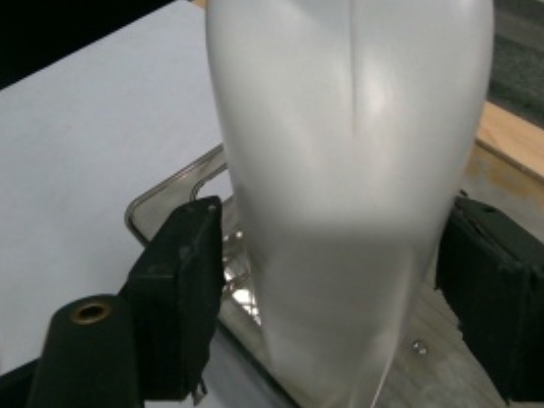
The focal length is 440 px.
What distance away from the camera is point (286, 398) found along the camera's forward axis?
0.504 ft

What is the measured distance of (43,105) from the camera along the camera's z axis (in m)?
0.378

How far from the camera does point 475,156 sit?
223 mm

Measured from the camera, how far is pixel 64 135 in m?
0.354

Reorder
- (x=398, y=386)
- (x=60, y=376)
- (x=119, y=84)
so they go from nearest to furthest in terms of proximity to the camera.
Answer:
(x=60, y=376) < (x=398, y=386) < (x=119, y=84)

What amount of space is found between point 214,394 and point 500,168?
185 millimetres

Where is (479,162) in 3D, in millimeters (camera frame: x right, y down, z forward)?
(107, -21, 222)

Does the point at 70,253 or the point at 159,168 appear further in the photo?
the point at 159,168

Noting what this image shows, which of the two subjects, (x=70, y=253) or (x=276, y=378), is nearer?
(x=276, y=378)

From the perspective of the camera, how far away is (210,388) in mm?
231

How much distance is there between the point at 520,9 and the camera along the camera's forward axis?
1.440 metres

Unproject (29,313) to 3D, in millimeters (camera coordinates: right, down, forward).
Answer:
(-144, 65, 268)

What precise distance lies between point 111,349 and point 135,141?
0.991 ft

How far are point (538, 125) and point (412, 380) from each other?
3.928ft

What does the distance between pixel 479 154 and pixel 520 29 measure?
4.891 ft

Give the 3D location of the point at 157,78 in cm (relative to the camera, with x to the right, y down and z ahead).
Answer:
(-9.8, -10.9, 38.8)

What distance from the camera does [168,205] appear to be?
0.215 meters

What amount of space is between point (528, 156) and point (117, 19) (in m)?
1.354

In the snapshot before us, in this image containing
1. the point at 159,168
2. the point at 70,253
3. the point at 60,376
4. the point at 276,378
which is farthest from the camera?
the point at 159,168

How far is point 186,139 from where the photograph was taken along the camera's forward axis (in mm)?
341

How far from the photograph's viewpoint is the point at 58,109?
37.3 cm

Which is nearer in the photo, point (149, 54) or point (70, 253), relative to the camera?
point (70, 253)

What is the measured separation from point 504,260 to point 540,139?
1.062 feet
